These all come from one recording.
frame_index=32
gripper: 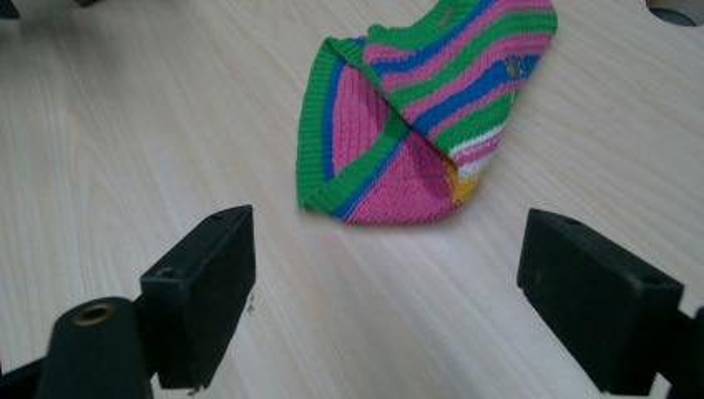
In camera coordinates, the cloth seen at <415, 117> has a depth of 21.5 centimeters.
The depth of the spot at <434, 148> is 22.3 centimeters.
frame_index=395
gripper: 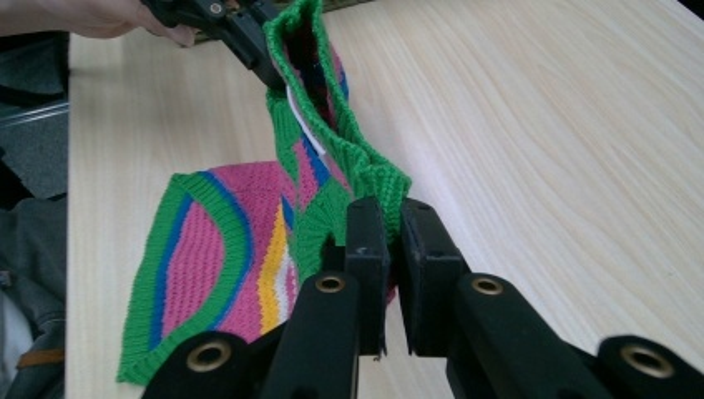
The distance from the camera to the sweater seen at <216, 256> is 25.5 centimeters.
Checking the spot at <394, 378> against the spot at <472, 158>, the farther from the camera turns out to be the spot at <472, 158>.
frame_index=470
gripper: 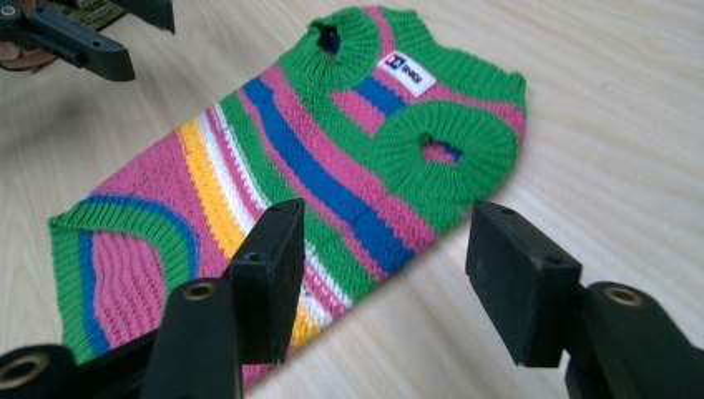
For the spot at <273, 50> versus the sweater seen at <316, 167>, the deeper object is the spot at <273, 50>.
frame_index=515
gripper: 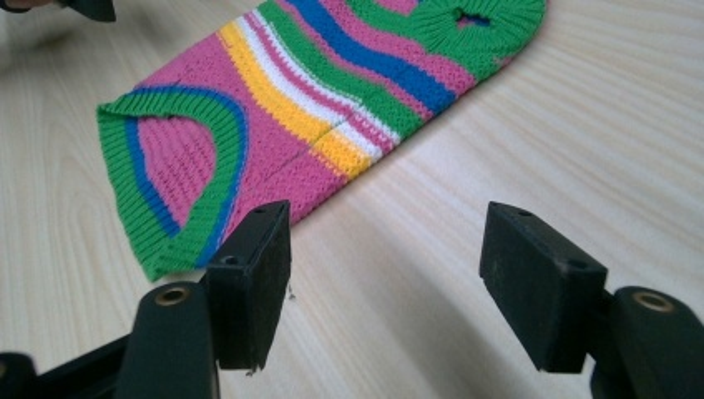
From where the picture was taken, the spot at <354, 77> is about 19.3 centimeters away.
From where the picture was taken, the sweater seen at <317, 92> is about 19.6 centimeters away.
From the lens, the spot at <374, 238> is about 15.6 centimeters away.
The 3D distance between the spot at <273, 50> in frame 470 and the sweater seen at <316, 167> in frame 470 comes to 11.7 centimeters.
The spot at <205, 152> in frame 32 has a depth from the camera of 25.0 centimeters.
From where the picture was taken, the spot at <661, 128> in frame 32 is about 23.5 centimeters away.
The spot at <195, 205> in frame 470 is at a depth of 20.2 centimeters.
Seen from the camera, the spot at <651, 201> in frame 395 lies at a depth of 26.8 centimeters.
